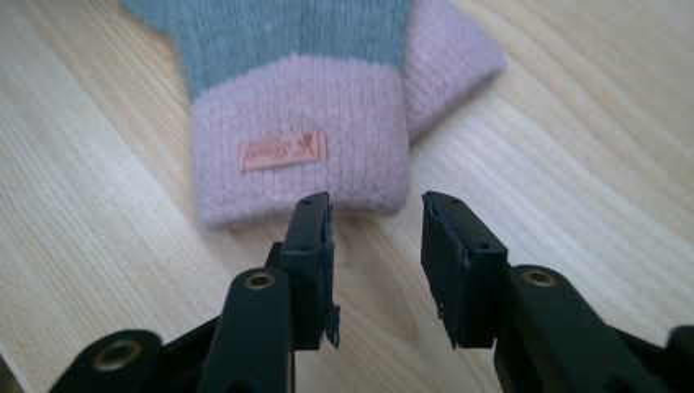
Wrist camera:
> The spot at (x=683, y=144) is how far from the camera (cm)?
15.1 cm
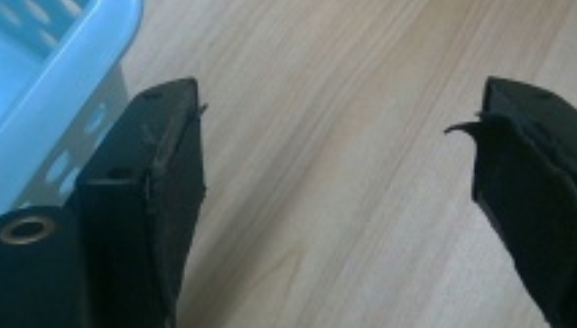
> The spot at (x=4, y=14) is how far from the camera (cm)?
16.9 cm
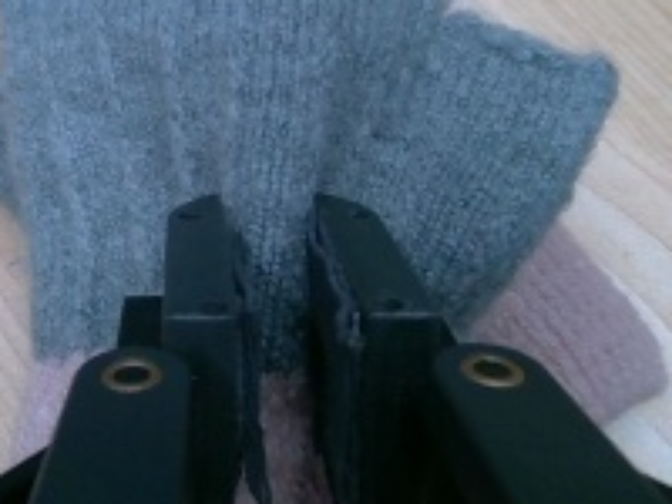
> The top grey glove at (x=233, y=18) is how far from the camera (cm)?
11.2 cm
